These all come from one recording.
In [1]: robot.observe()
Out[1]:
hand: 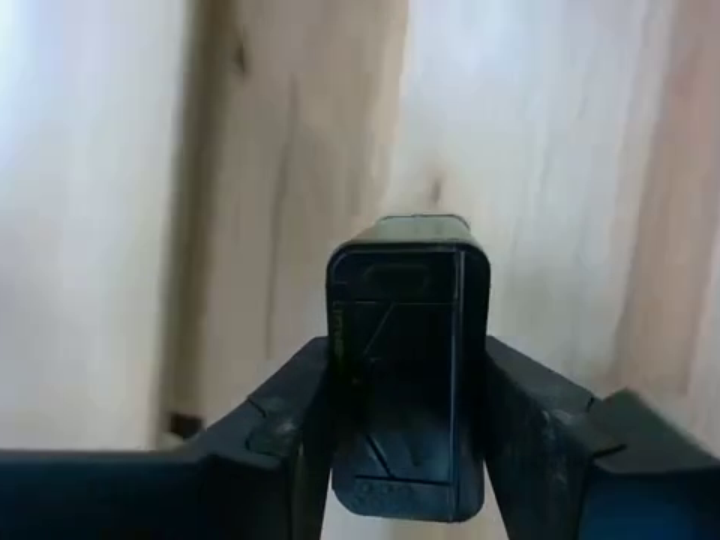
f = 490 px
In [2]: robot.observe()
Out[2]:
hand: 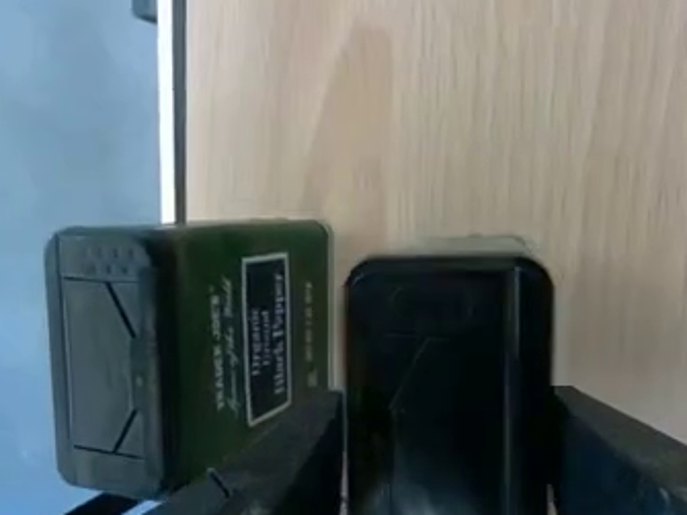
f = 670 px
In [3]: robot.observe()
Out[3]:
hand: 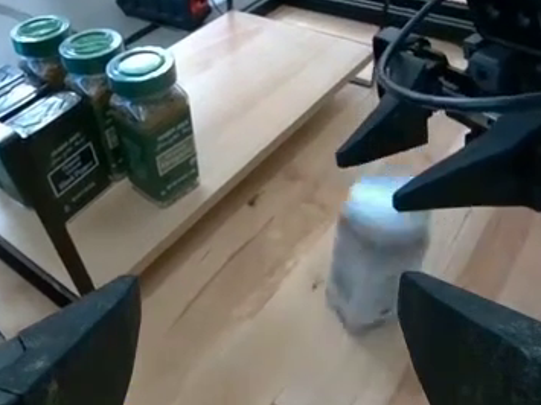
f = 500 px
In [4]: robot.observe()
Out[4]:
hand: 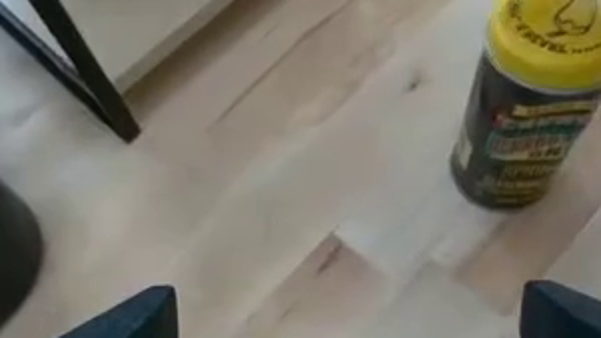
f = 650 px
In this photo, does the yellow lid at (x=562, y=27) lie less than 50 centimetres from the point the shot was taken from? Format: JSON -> {"result": true}
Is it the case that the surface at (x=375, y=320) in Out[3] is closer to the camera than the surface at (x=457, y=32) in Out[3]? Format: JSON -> {"result": true}
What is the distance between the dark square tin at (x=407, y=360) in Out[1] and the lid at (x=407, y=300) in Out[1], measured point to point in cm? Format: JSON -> {"result_cm": 1.2}
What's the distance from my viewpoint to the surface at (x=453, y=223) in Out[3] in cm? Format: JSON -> {"result_cm": 42.3}
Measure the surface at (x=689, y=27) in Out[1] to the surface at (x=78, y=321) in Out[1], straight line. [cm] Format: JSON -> {"result_cm": 29.3}
